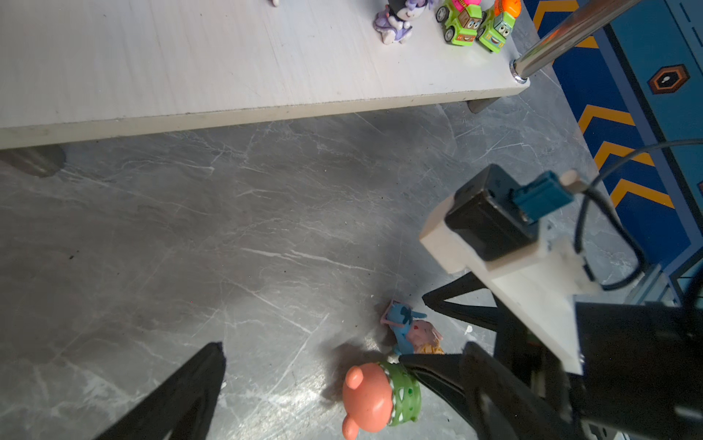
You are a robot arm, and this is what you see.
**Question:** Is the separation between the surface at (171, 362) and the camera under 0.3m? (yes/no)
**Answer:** yes

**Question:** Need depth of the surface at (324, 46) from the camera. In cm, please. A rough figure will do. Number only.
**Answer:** 19

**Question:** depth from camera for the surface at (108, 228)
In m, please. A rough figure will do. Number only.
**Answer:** 0.17

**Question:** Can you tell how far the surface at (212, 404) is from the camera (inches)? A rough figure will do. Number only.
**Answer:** 3

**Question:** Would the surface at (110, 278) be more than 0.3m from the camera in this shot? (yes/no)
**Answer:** no

